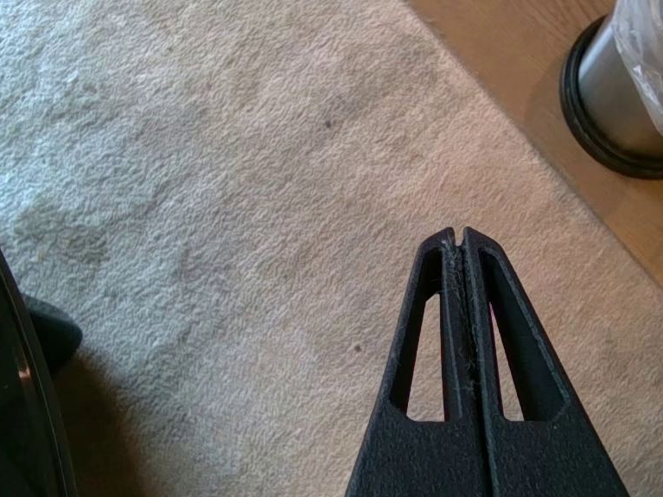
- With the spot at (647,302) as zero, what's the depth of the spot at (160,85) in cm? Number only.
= 11.9
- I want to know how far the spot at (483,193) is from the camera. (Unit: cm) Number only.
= 70.1
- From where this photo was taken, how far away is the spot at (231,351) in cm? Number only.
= 69.1
